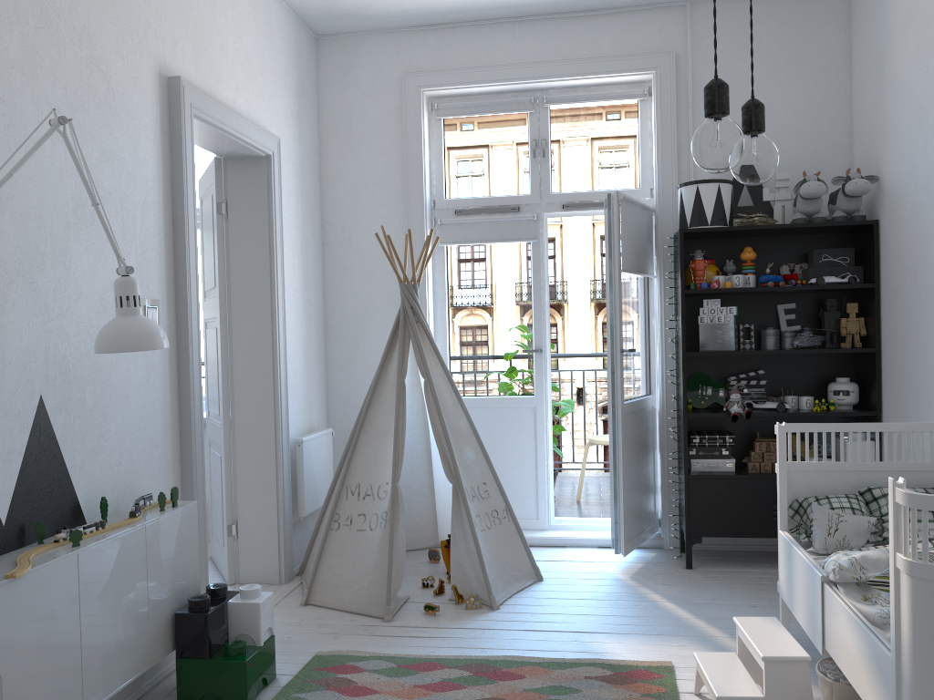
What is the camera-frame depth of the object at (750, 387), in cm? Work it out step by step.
Edge pixels: (729, 392), (766, 383)
Real span across the line of sight ≈ 19.9 cm
Span in pixels = √((766 - 729)² + (392 - 383)²) = 38 px
Focal length ≈ 810 px
Depth = focal length × real span / span in pixels = 810 × 19.9 / 38 = 424.2 cm
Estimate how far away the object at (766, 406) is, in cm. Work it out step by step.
Edge pixels: (745, 405), (787, 407)
Real span across the line of sight ≈ 20.8 cm
Span in pixels = √((787 - 745)² + (407 - 405)²) = 42 px
Depth = focal length × real span / span in pixels = 810 × 20.8 / 42 = 401.1 cm
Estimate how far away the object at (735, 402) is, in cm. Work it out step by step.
Edge pixels: (732, 388), (746, 419)
Real span across the line of sight ≈ 16.8 cm
Span in pixels = √((746 - 732)² + (419 - 388)²) = 34 px
Depth = focal length × real span / span in pixels = 810 × 16.8 / 34 = 400.2 cm
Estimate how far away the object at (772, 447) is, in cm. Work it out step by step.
Edge pixels: (752, 444), (813, 449)
Real span across the line of sight ≈ 31.4 cm
Span in pixels = √((813 - 752)² + (449 - 444)²) = 61 px
Depth = focal length × real span / span in pixels = 810 × 31.4 / 61 = 417.0 cm
